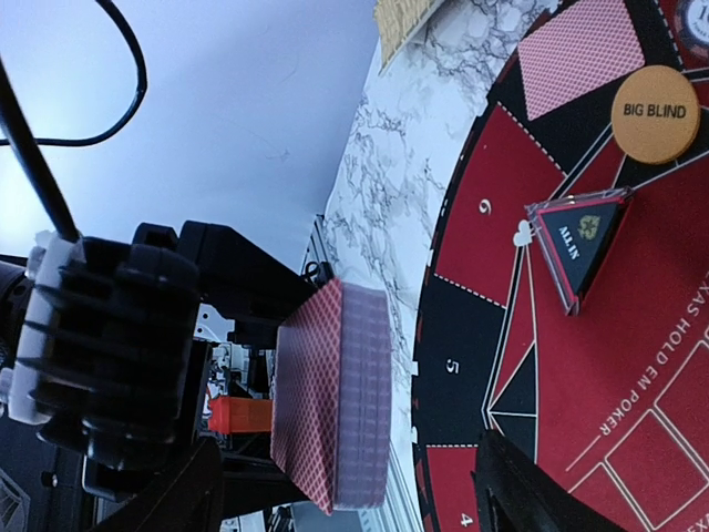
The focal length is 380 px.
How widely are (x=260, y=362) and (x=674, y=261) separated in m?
1.26

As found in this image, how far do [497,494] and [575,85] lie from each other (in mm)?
205

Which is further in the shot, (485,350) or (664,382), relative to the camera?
(485,350)

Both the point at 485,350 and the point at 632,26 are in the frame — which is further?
the point at 485,350

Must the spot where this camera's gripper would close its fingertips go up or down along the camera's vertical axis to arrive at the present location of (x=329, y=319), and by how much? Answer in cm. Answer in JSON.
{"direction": "up", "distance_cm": 3.6}

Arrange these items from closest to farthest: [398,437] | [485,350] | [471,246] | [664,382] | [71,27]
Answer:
[664,382], [485,350], [471,246], [398,437], [71,27]

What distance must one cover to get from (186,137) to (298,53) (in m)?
0.22

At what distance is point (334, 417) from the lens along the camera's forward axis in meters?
0.09

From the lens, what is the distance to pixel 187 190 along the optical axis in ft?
1.98

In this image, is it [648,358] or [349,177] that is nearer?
[648,358]

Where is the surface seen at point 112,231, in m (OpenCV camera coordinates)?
(-0.433, -0.059, 0.621)

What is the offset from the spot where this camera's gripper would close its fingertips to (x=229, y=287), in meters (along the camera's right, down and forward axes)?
(-0.043, -0.043, 0.039)

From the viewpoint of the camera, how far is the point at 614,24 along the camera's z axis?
0.14 m

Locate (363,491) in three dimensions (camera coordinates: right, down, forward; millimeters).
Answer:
(5, 58, 86)

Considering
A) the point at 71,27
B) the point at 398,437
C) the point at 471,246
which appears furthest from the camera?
the point at 71,27

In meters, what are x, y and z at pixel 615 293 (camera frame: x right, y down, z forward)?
(0.126, 0.014, 0.148)

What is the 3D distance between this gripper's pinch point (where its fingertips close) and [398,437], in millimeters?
260

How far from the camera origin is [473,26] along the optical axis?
270mm

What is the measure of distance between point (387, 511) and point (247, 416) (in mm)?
559

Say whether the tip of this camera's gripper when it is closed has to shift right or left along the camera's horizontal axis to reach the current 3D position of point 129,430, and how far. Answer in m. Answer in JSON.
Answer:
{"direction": "left", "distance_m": 0.029}

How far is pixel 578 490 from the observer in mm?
144

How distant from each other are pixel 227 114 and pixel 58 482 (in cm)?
447.1

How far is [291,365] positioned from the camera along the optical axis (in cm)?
13.8

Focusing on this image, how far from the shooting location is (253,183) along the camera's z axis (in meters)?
0.62

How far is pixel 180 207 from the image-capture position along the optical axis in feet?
2.04

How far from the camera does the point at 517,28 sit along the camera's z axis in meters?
0.22

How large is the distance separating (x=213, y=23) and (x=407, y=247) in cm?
41.1
